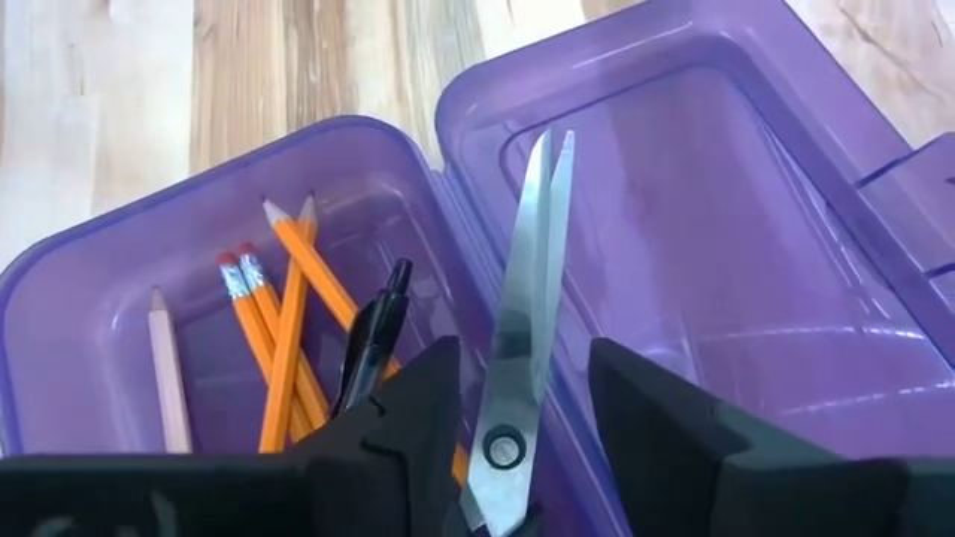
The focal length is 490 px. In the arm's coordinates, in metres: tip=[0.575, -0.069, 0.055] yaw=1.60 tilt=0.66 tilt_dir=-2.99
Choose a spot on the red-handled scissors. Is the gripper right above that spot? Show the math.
Red-handled scissors: at (531, 255)
Spot straight below the gripper: (525, 360)
Gap right in the image ≈ 0.003 m
Gap up in the image ≈ 0.025 m
Image right, in the arm's axes = (cos(yaw), sin(yaw)) = (cos(1.60), sin(1.60)) = (-0.029, 1.000)
Image up, in the arm's axes = (-sin(yaw), cos(yaw)) = (-1.000, -0.029)
Move = gap right × image right + gap up × image up = 0.003 × (-0.029, 1.000) + 0.025 × (-1.000, -0.029) = (-0.025, 0.002) m
New position = tip + move = (0.575, -0.069) + (-0.025, 0.002) = (0.550, -0.067) m
Distance to move = √((-0.025)² + 0.002²) = 0.025 m
Lined up (within 0.02 m)? 0.025 ≥ 0.02, so no
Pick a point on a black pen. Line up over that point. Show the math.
Black pen: at (373, 322)
Spot straight below the gripper: (525, 360)
Gap right in the image ≈ -0.047 m
Gap up in the image ≈ 0.014 m
Image right, in the arm's axes = (cos(yaw), sin(yaw)) = (cos(1.60), sin(1.60)) = (-0.029, 1.000)
Image up, in the arm's axes = (-sin(yaw), cos(yaw)) = (-1.000, -0.029)
Move = gap right × image right + gap up × image up = -0.047 × (-0.029, 1.000) + 0.014 × (-1.000, -0.029) = (-0.013, -0.047) m
New position = tip + move = (0.575, -0.069) + (-0.013, -0.047) = (0.562, -0.116) m
Distance to move = √((-0.013)² + (-0.047)²) = 0.049 m
Lined up already (within 0.02 m)? 0.049 ≥ 0.02, so no
